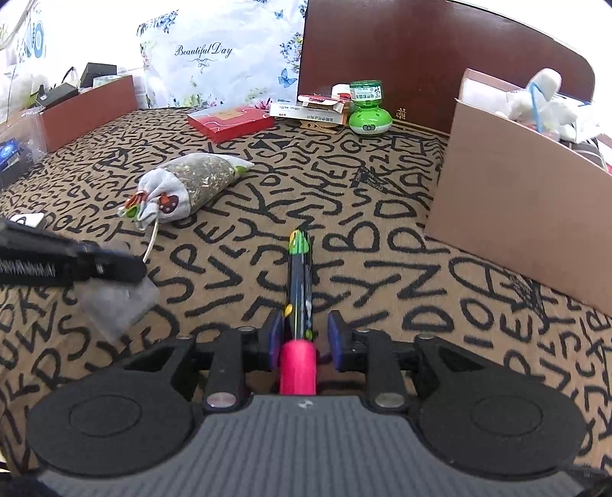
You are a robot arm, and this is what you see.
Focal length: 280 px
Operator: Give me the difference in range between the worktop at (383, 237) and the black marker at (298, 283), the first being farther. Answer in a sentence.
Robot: The additional distance from the camera to the worktop at (383, 237), beyond the black marker at (298, 283), is 5.5 centimetres.
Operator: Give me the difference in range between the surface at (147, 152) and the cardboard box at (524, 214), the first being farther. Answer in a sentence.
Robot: The additional distance from the camera to the surface at (147, 152), beyond the cardboard box at (524, 214), is 20.2 centimetres.
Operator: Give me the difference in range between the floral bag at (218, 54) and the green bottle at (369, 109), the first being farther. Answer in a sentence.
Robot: The additional distance from the camera to the floral bag at (218, 54), beyond the green bottle at (369, 109), is 11.4 centimetres.
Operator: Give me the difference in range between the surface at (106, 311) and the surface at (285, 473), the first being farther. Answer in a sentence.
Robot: The additional distance from the camera to the surface at (106, 311), beyond the surface at (285, 473), is 8.2 centimetres.
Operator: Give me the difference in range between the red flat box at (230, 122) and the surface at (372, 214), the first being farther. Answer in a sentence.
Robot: The additional distance from the camera to the red flat box at (230, 122), beyond the surface at (372, 214), is 13.9 centimetres.
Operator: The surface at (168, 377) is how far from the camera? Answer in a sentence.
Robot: Relative to the camera, the surface at (168, 377) sits at a depth of 6.1 centimetres.
